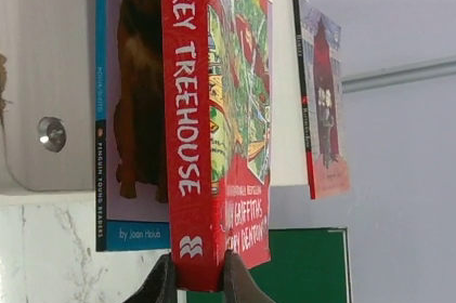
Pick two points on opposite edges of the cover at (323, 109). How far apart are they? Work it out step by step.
Real size ≈ 19.4 cm
Opposite edges: (316, 8), (329, 195)
Size in pixels = √((329 - 316)² + (195 - 8)²) = 187 px
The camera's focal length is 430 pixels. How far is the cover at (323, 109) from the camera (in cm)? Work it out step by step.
Distance from the camera = focal length × real size / size in pixels = 430 × 19.4 / 187 = 44.6 cm
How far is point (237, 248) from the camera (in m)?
0.156
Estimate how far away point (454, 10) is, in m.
0.600
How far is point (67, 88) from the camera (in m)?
0.151
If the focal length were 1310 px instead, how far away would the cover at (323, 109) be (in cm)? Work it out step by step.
Distance from the camera = focal length × real size / size in pixels = 1310 × 19.4 / 187 = 135.9 cm
